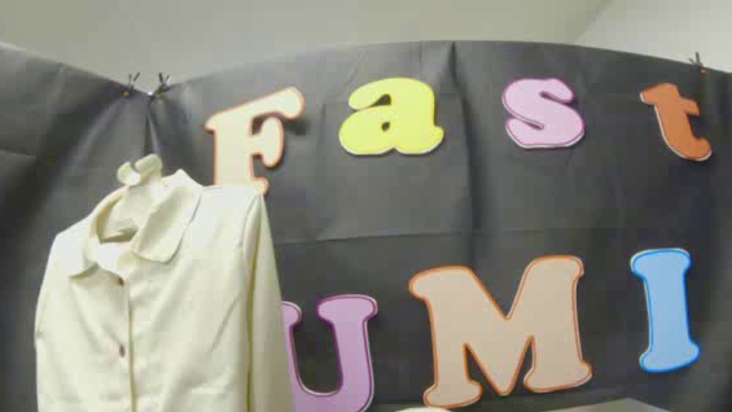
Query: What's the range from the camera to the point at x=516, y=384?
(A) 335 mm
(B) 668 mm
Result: (B) 668 mm
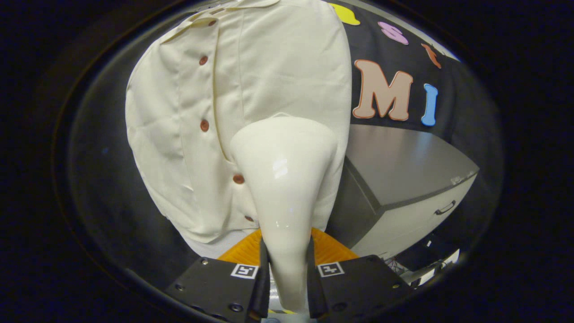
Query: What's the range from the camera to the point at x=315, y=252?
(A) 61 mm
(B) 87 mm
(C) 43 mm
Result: (B) 87 mm
